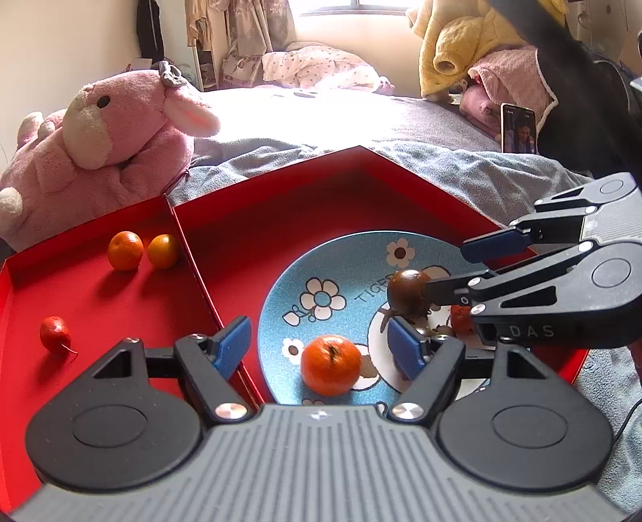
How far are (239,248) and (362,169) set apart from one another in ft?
0.583

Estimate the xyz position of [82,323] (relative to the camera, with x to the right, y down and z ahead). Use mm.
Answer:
(-210, 63, 199)

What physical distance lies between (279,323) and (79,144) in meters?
0.352

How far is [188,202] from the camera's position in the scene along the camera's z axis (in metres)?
0.275

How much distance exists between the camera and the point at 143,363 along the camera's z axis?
74mm

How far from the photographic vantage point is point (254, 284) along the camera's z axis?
0.258m

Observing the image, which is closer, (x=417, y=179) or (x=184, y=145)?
(x=417, y=179)

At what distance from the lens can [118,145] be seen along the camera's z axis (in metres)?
0.317

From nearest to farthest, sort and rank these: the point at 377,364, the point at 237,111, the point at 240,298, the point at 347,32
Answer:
the point at 377,364
the point at 240,298
the point at 237,111
the point at 347,32

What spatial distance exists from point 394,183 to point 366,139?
0.354 m

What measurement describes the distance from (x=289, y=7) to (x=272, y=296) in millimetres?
2173

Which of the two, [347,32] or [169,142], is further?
[347,32]

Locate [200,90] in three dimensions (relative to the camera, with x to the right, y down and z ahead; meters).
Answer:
(-0.879, -1.191, 1.863)

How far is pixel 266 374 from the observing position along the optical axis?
173mm

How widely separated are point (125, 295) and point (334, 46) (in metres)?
2.083

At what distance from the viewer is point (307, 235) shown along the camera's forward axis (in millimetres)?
305

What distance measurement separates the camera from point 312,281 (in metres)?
0.255

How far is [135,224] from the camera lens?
0.980 ft

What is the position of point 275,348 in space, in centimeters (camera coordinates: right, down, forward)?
(-3.1, 6.7, 20.1)

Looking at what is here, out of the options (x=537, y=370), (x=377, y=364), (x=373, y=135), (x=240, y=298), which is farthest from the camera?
(x=373, y=135)

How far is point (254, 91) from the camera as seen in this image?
1.163 m

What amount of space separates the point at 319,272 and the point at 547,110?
0.714m

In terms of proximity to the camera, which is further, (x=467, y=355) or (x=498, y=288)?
(x=498, y=288)
